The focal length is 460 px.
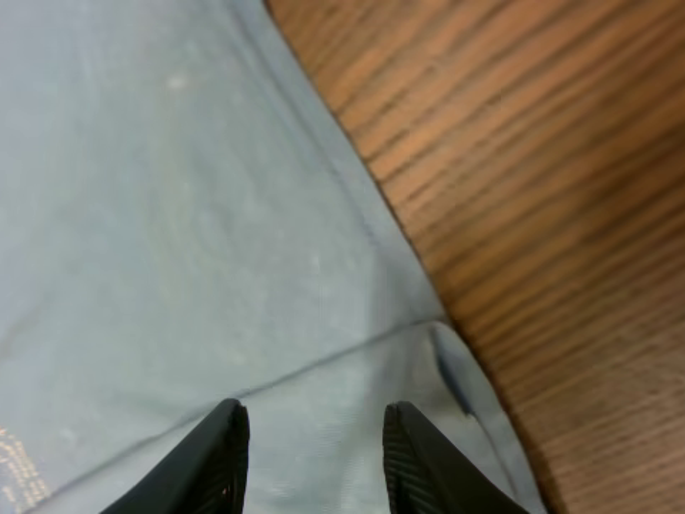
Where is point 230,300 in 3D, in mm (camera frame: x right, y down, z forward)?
(-42, 16, 171)

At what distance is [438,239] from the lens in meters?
0.140

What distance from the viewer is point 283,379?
17.1 centimetres

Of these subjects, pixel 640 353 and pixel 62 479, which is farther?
pixel 62 479

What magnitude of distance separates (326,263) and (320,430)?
6.4 cm

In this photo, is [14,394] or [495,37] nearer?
[495,37]

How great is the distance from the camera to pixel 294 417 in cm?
17.4

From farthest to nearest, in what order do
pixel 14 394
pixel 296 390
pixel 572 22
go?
pixel 14 394 → pixel 296 390 → pixel 572 22

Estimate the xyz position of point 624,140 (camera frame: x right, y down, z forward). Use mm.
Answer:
(70, -29, 119)

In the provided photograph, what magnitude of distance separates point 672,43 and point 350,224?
0.092 metres

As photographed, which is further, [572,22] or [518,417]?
[518,417]

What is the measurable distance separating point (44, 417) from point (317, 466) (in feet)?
0.503

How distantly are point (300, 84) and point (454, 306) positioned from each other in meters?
0.083

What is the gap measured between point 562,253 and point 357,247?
0.193 ft

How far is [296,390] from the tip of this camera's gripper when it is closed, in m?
0.078

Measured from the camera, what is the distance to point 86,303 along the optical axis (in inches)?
7.81

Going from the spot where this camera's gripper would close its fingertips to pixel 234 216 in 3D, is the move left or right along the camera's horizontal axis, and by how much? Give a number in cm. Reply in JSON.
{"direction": "left", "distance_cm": 3.2}

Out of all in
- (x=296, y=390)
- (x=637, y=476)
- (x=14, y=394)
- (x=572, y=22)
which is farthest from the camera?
(x=14, y=394)

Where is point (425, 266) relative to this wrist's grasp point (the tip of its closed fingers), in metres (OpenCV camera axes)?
(0.031, -0.032, 0.049)

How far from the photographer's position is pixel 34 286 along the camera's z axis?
208 mm

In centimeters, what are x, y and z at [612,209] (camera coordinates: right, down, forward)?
(7.0, -1.2, 12.3)

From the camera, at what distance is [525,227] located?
131 mm

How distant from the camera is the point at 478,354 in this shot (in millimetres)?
144

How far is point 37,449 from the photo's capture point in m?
0.237

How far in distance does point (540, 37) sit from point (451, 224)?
0.174ft

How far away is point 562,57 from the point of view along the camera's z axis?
0.119m

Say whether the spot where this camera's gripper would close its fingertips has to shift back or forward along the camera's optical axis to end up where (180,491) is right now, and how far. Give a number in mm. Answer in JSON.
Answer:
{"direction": "back", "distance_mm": 38}
